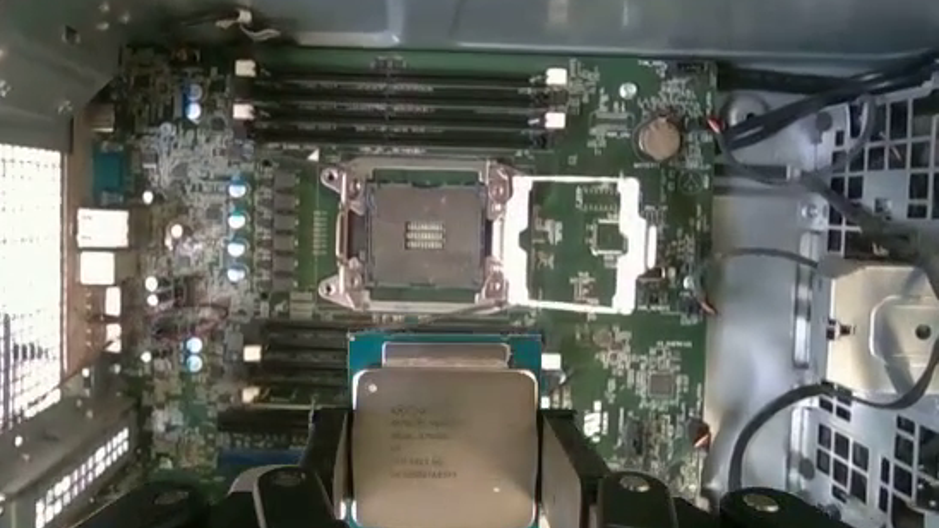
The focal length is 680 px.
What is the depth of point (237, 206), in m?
0.337
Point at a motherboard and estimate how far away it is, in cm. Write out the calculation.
Pixel: (324, 196)
Opposite edges: (139, 269), (696, 271)
Span in the image = √((696 - 139)² + (271 - 269)²) = 557 px
Physical span ≈ 27.9 cm
Depth = focal length · physical span / span in the image = 680 · 27.9 / 557 = 34.1 cm
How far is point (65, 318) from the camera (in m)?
0.305
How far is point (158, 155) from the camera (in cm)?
33.7
